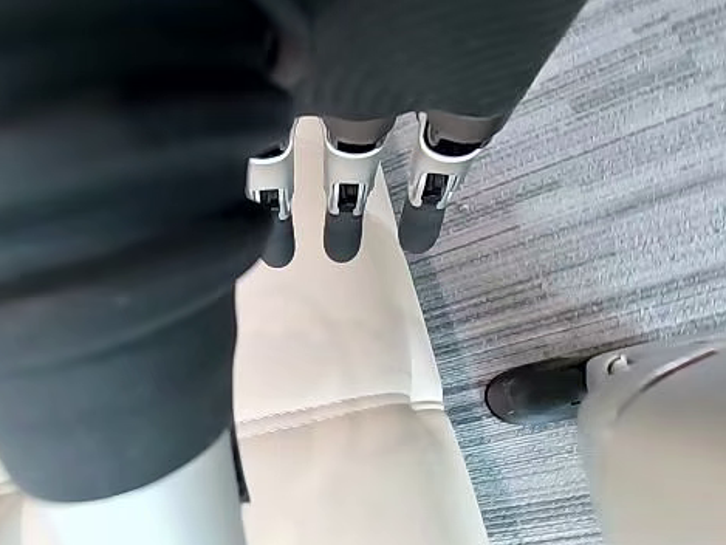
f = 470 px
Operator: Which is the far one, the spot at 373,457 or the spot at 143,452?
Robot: spot at 373,457
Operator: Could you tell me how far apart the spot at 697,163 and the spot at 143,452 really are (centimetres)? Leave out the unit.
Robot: 67.5
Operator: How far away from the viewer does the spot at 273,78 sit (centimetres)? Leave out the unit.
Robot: 6.1
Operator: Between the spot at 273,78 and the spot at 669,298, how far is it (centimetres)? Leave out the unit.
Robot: 61.2
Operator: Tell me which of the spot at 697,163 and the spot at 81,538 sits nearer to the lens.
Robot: spot at 81,538
